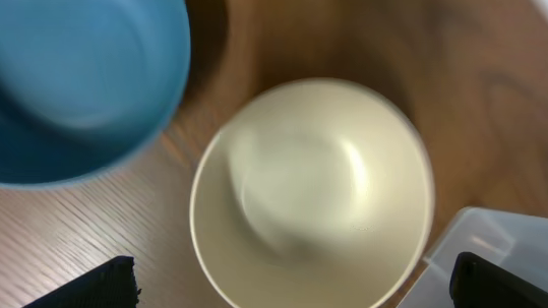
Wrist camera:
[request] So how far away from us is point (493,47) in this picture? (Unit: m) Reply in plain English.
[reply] The distance between the lens and point (493,47) is 0.298 meters.
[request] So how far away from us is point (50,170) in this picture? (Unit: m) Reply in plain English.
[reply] The distance between the lens and point (50,170) is 0.197 meters.
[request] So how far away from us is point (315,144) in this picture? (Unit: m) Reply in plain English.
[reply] The distance between the lens and point (315,144) is 0.271 meters.
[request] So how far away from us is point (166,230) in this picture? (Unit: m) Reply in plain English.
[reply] The distance between the lens and point (166,230) is 0.258 meters.
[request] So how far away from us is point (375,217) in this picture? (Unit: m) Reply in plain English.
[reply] The distance between the lens and point (375,217) is 0.269 meters.
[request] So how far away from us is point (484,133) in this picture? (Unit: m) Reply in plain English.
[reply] The distance between the lens and point (484,133) is 0.305 meters.
